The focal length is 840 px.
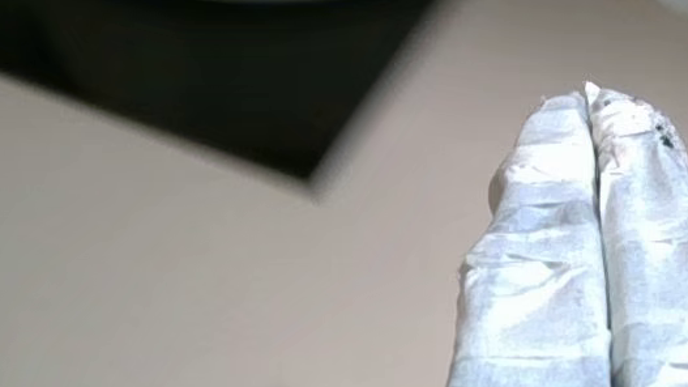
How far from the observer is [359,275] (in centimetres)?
34.2

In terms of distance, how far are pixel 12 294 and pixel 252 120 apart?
0.115 meters

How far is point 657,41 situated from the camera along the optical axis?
0.403 metres

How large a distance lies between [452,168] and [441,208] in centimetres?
2.2

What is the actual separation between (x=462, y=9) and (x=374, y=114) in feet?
0.271

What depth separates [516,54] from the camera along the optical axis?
40.5cm

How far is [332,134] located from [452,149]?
0.054 m

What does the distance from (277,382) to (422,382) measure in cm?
5.2

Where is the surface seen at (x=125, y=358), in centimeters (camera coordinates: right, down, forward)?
(-7.6, 6.0, 33.1)

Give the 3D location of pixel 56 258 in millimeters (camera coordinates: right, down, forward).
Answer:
(-108, 25, 360)

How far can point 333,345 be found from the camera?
1.063 ft

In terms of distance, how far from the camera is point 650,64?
394 mm

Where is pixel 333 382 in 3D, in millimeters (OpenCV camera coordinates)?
(-2, 68, 315)

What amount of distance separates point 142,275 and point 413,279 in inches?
4.12

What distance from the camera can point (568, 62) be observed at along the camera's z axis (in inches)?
15.74

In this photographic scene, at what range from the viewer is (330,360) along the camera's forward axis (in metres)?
0.321

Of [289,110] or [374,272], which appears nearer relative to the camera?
[374,272]

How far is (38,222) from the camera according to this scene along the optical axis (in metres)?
0.370

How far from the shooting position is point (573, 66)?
1.302ft

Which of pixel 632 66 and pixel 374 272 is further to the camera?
pixel 632 66
